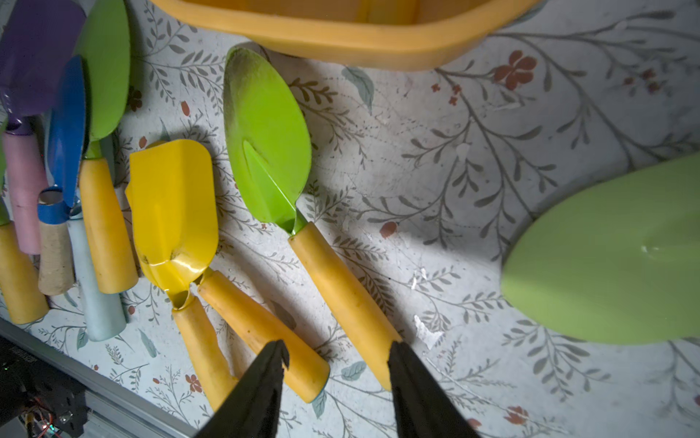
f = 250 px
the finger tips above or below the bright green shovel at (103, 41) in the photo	below
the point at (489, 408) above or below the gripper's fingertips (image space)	below
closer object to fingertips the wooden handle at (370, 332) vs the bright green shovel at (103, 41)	wooden handle
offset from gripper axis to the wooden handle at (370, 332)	17 mm right and 28 mm down
